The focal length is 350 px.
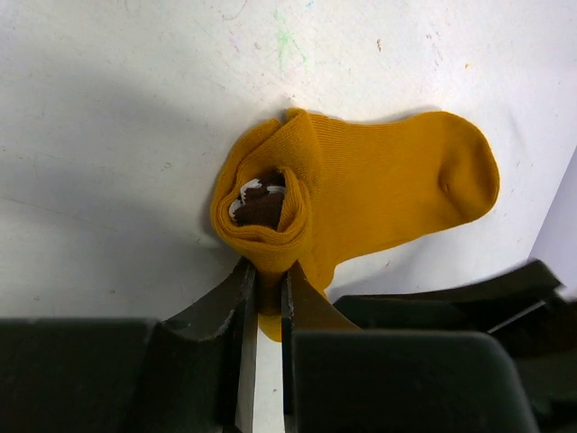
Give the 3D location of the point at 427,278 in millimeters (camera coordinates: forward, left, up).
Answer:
(321, -128, -54)

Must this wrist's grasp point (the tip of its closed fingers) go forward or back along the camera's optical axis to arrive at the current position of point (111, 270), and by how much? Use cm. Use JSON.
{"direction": "back", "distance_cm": 2.8}

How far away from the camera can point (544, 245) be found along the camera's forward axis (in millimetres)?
631

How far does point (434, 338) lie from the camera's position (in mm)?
34

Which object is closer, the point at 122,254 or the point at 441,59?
the point at 122,254

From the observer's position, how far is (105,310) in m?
0.124

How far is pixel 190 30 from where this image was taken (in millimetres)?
113

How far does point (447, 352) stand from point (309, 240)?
0.124m

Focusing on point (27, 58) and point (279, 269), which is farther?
point (279, 269)

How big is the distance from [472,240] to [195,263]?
0.329m

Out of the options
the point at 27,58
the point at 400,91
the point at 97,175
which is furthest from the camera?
the point at 400,91

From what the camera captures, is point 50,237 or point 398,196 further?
point 398,196

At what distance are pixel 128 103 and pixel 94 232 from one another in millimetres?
42

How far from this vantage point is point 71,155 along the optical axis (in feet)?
0.335

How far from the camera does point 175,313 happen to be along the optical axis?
0.145 m

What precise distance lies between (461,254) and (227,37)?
13.00 inches

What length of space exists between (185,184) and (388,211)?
13.3 cm

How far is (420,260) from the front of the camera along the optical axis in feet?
0.972

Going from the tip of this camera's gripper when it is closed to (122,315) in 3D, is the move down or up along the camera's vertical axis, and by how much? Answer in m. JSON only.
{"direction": "down", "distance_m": 0.018}

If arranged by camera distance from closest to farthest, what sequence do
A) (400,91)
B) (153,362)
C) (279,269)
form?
(153,362) → (279,269) → (400,91)

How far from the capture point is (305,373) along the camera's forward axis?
32mm

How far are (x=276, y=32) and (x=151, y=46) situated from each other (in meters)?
0.050

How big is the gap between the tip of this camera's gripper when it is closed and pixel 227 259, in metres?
0.021

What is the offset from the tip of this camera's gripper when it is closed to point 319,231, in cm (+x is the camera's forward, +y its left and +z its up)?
(3.1, -2.2, 1.1)

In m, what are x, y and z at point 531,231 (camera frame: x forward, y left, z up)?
(0.567, -0.397, -0.020)

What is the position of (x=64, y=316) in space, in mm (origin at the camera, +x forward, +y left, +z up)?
(115, 73, -32)

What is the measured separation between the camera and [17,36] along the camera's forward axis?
0.086 meters
